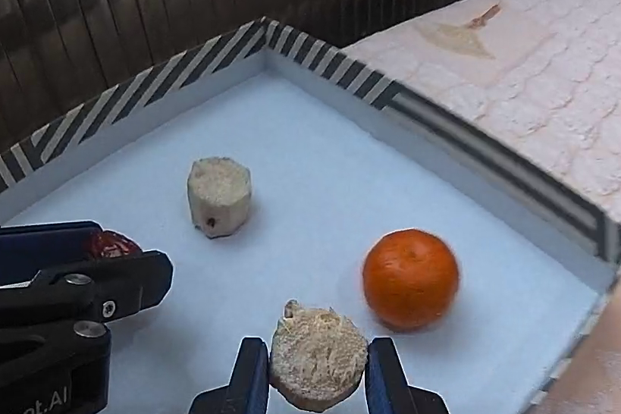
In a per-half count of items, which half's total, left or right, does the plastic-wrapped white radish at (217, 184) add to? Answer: left
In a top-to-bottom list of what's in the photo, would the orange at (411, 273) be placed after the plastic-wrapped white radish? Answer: yes
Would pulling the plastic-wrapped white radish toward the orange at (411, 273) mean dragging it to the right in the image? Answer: yes
